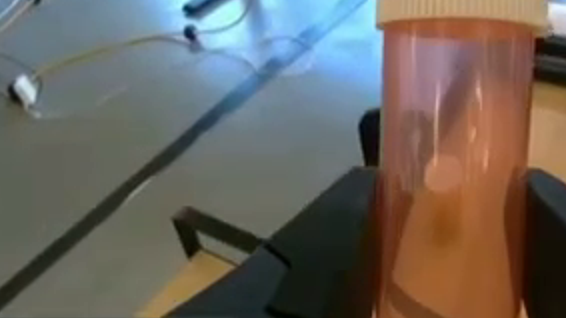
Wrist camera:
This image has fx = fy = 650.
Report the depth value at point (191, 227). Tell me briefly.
Around 0.38 m.

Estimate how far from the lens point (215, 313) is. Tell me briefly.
About 0.06 m.

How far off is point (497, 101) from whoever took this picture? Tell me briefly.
Depth: 0.09 m.

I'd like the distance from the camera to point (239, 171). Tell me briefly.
Roughly 1.95 m from the viewpoint.

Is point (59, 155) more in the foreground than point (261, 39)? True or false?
true

